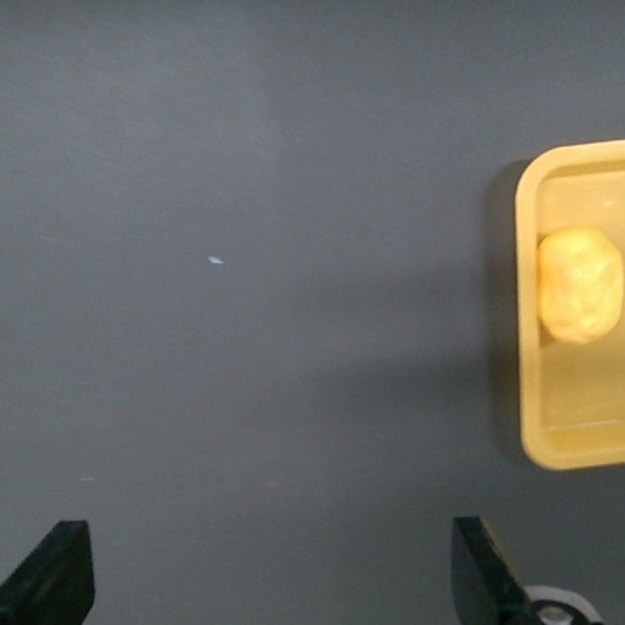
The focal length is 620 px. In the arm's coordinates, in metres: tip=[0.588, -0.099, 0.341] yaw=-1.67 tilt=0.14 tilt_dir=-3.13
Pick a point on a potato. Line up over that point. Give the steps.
Potato: at (579, 259)
Spot straight below the gripper: (292, 304)
Gap right in the image ≈ 0.217 m
Gap up in the image ≈ 0.037 m
Image right, in the arm's axes = (cos(yaw), sin(yaw)) = (cos(-1.67), sin(-1.67)) = (-0.099, -0.995)
Image up, in the arm's axes = (-sin(yaw), cos(yaw)) = (0.995, -0.099)
Move = gap right × image right + gap up × image up = 0.217 × (-0.099, -0.995) + 0.037 × (0.995, -0.099) = (0.015, -0.220) m
Target = tip + move = (0.588, -0.099) + (0.015, -0.220) = (0.603, -0.319) m
Distance to move = √(0.015² + (-0.220)²) = 0.221 m
Lined up to begin with (within 0.02 m)? 0.221 ≥ 0.02, so no
